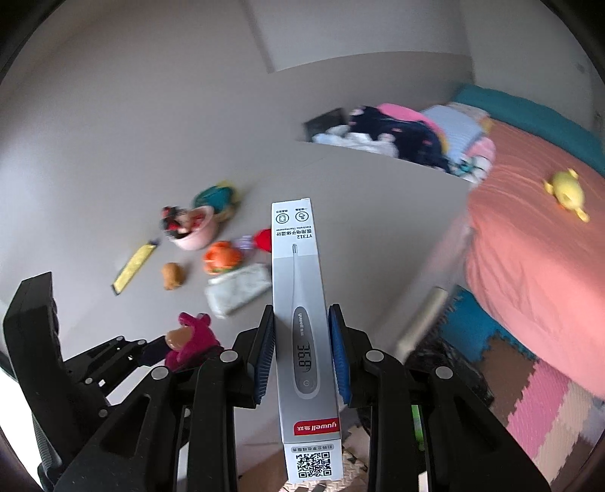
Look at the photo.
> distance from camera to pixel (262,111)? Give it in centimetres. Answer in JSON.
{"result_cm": 51.2}
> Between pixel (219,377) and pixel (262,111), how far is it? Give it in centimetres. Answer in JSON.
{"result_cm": 60.8}
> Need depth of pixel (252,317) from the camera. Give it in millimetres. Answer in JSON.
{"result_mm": 259}
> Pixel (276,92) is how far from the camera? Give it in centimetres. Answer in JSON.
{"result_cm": 50.3}
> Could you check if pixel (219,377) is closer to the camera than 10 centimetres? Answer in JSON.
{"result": true}
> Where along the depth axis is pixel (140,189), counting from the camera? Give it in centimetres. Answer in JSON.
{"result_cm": 42.0}
